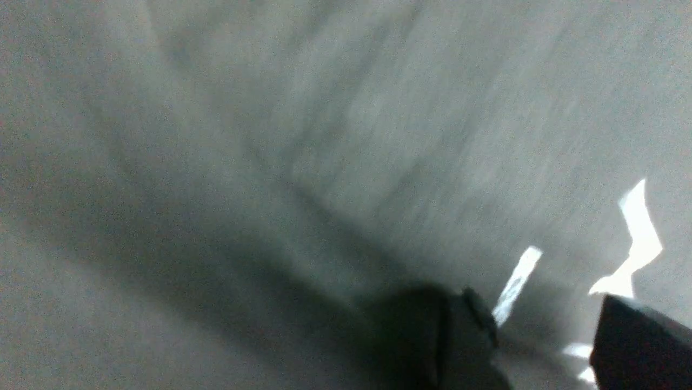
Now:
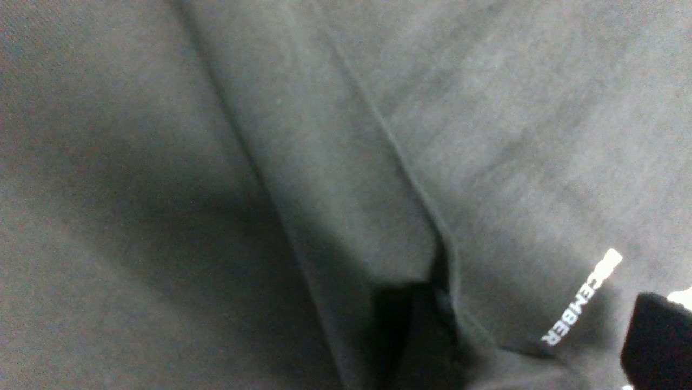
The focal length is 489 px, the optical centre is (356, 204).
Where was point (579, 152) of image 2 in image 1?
[476, 167]
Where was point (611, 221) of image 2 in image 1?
[519, 224]
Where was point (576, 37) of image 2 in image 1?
[454, 69]
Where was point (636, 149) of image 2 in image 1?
[530, 156]
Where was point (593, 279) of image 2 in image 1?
[513, 279]
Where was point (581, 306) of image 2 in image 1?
[506, 305]
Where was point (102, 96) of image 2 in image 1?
[55, 190]
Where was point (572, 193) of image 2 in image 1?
[476, 205]
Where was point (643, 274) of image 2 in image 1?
[562, 267]
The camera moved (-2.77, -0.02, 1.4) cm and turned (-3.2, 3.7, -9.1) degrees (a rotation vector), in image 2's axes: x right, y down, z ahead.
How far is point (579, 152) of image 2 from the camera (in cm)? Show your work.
Same point in image 1: (476, 167)
Lens distortion: small
Corrected for the turn = (476, 167) rotated by (3.2, -3.7, 9.1) degrees = (450, 157)
Parallax in x = 450 - 579 = -129 px
Pixels from centre = 450 - 356 = 94 px
Depth = (focal length * move right - pixels from centre * move ahead) / parallax = (489 * (-2.77) - 94 * 1.4) / (-129) = (-1354.53 - 131.6) / (-129) = -1486.13 / (-129) = 11.5 cm
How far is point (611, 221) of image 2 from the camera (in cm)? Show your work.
Same point in image 1: (519, 224)
Lens distortion: small
Corrected for the turn = (519, 224) rotated by (3.2, -3.7, 9.1) degrees = (481, 219)
Parallax in x = 481 - 611 = -130 px
Pixels from centre = 481 - 356 = 125 px
Depth = (focal length * move right - pixels from centre * move ahead) / parallax = (489 * (-2.77) - 125 * 1.4) / (-130) = (-1354.53 - 175) / (-130) = -1529.53 / (-130) = 11.8 cm
